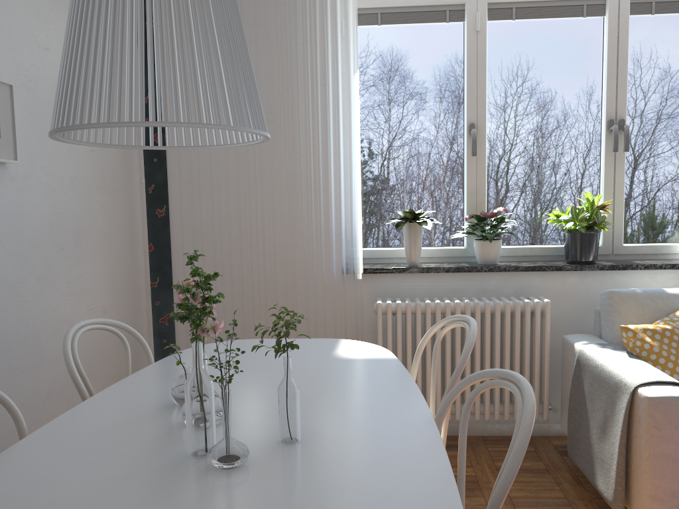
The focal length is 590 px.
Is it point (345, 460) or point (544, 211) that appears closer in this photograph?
point (345, 460)

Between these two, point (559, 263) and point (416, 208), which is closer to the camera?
point (559, 263)

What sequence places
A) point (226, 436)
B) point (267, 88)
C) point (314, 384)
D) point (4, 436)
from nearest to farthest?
point (226, 436)
point (314, 384)
point (4, 436)
point (267, 88)

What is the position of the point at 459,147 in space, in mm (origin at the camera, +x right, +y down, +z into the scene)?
(680, -666, 3338)

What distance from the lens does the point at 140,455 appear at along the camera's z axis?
3.95 ft

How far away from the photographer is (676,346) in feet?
8.14

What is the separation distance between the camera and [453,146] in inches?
131

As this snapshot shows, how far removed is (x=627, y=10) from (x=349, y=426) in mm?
2957

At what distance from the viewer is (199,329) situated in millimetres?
1357

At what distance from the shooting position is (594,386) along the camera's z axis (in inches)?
97.5

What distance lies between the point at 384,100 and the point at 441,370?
1.54 meters

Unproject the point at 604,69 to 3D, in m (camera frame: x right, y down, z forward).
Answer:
(1.46, -1.07, 3.23)

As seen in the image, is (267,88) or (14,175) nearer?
(14,175)

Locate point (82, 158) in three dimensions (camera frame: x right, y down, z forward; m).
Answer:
(-1.13, -0.47, 2.58)

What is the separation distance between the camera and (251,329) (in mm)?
3199

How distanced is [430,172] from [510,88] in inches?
25.0

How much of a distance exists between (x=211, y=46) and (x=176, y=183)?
73 centimetres

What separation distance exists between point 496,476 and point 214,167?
2.07m

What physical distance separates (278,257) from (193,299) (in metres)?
1.93

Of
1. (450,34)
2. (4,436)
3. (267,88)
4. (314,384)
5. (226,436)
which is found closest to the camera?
(226,436)

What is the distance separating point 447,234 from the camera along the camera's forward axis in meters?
3.39

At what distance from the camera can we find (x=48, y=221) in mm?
2302

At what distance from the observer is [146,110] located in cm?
316
